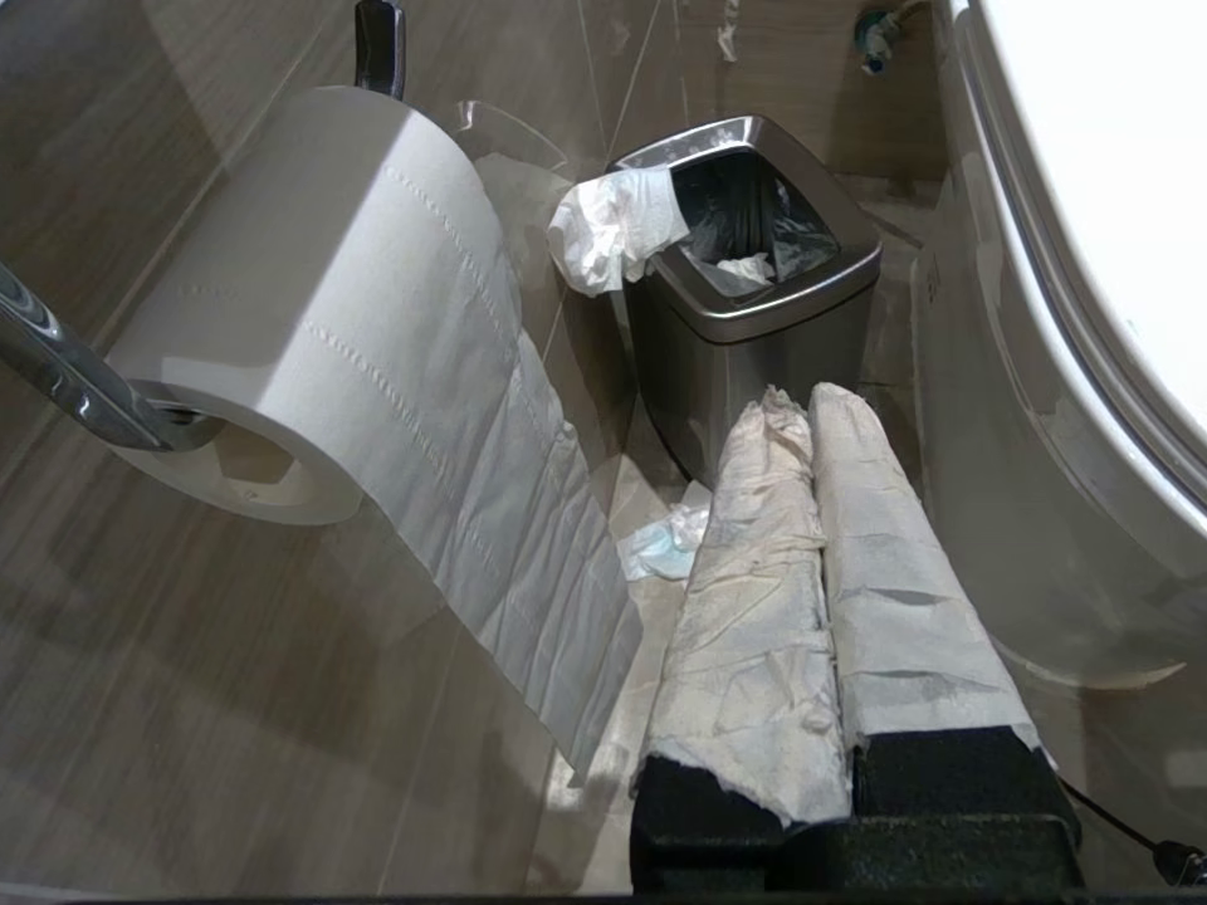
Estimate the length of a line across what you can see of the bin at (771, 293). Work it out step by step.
True size ≈ 21.4 cm
Edges: (627, 317), (877, 277)
Apparent size = √((877 − 627)² + (317 − 277)²) = 253 px
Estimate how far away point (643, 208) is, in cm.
61.3
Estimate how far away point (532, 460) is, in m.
0.283
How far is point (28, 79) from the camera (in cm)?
19.4
